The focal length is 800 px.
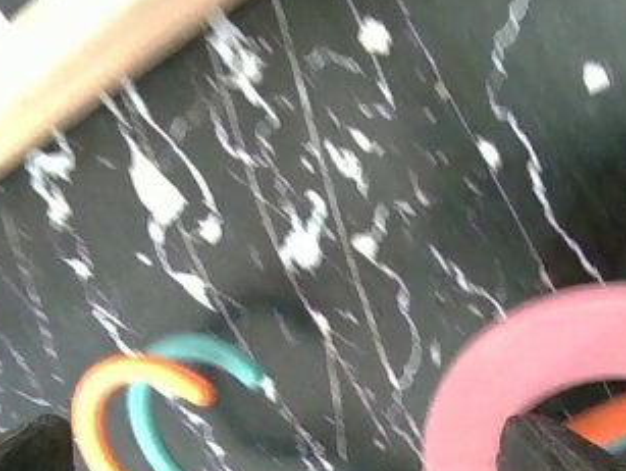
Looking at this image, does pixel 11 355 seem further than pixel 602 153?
Yes

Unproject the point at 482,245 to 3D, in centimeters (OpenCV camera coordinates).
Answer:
(3.9, 0.3, 18.5)

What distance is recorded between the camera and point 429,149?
0.606 ft

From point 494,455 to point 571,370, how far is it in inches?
0.98

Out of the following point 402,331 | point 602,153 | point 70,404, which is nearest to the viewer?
point 602,153

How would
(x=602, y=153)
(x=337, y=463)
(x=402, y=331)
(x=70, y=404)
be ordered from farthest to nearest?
(x=70, y=404), (x=337, y=463), (x=402, y=331), (x=602, y=153)

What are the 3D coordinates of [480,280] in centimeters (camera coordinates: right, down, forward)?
(3.9, 1.1, 18.8)

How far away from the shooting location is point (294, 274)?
214 mm

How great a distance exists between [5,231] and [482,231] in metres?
0.164

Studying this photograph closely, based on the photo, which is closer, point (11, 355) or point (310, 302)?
point (310, 302)

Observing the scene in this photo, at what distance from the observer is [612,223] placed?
0.168m

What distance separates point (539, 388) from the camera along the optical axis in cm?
14.4

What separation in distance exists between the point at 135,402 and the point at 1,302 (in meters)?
0.080

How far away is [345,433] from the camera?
0.222 meters

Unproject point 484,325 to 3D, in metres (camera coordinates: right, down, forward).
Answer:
(0.041, 0.022, 0.190)

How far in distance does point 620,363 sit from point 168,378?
0.112 meters

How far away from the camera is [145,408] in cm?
23.5

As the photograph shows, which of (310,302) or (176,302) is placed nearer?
(310,302)

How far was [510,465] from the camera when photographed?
140mm

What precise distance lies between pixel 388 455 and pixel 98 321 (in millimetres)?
105

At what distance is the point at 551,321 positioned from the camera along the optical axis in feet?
0.456

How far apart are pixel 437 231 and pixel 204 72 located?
7.2 centimetres

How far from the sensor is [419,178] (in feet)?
0.617
